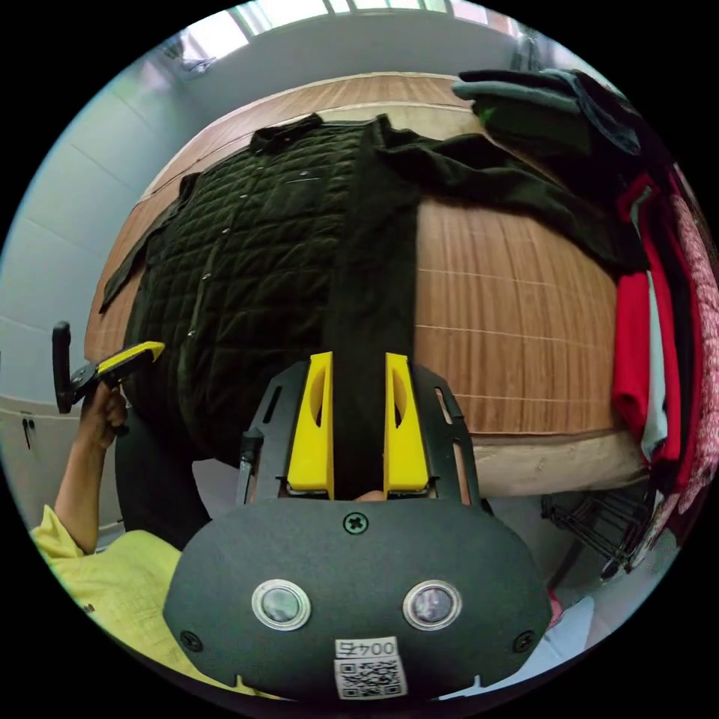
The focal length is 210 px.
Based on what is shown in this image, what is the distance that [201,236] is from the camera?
283 millimetres

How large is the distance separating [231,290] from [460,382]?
322 mm

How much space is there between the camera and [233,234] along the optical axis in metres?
0.265

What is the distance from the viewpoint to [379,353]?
0.215 metres

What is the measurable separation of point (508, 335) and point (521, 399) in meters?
0.076

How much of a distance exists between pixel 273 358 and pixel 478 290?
262mm

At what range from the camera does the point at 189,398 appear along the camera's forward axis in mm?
249

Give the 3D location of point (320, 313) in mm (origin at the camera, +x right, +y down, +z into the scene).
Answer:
(-47, -62, 231)

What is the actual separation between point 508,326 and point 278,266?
0.300 meters

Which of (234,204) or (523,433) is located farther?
(234,204)

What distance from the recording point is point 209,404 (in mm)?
245

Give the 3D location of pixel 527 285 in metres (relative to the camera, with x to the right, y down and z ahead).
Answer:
(0.216, -0.107, 0.208)

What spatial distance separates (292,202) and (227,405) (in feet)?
1.050

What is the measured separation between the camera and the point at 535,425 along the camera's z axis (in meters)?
0.188

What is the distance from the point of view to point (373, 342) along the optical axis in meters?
0.217

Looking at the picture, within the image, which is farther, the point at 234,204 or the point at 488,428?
the point at 234,204

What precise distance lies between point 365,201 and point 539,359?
30.8cm

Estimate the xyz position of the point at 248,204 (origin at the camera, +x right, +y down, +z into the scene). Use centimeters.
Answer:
(-20.3, -29.1, 27.2)

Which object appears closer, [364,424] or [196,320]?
[364,424]

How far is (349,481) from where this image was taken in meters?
0.208

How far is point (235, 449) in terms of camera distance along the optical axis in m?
0.255
